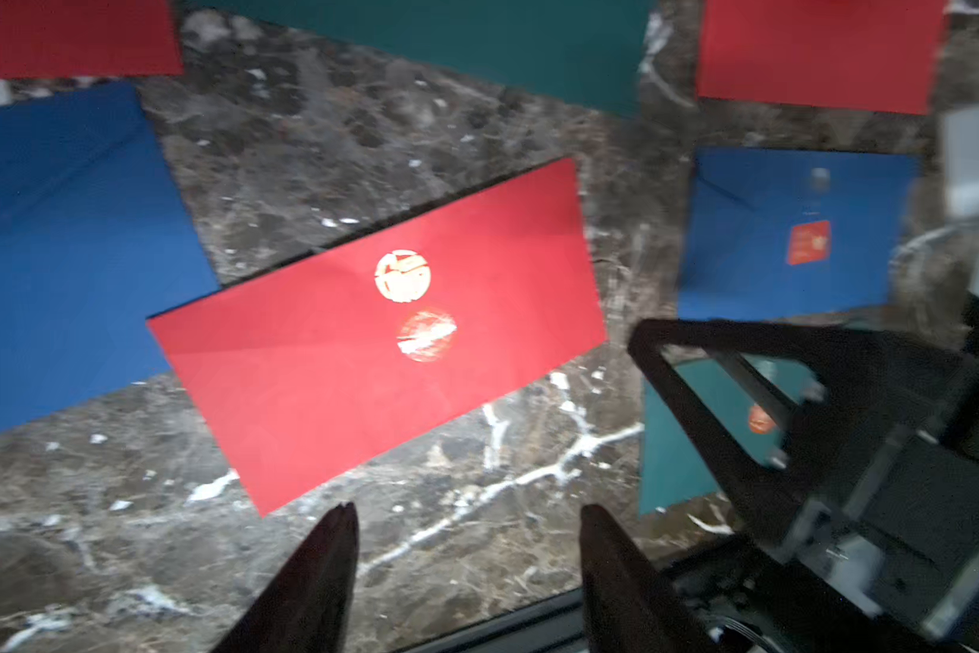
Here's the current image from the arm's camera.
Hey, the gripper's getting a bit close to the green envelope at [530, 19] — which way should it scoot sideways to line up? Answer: right
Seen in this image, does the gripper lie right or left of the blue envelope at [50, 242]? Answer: right
